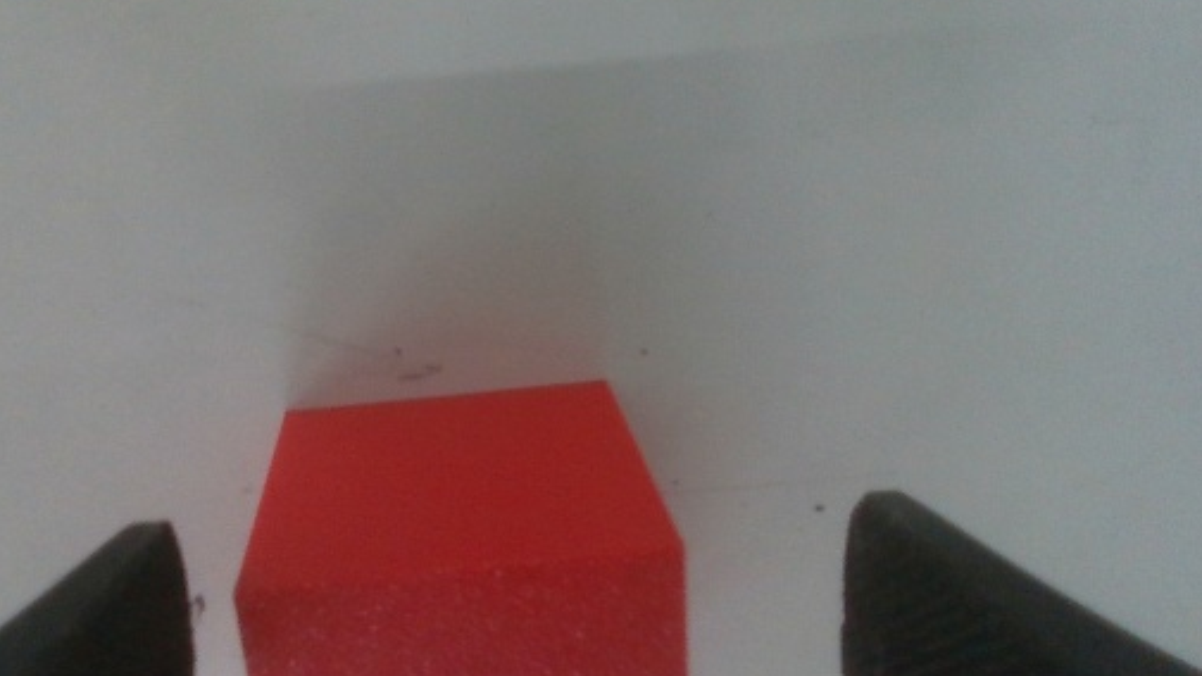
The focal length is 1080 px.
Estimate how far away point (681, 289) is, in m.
0.161
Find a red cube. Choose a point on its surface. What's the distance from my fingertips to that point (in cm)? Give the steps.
Where the fingertips would meet: at (528, 597), depth ≈ 11.9 cm
Red cube: at (462, 579), depth ≈ 12.0 cm
Forward = object depth - fingertip depth = 12.0 - 11.9 = 0.1 cm
Right of the fingertips ≈ -0.7 cm
Down from the fingertips ≈ -0.2 cm
Straight-line distance = √(forward² + right² + down²) = √(0.1² + (-0.7)² + (-0.2)²) = 0.7 cm
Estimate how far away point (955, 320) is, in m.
0.170
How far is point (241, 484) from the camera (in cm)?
16.4
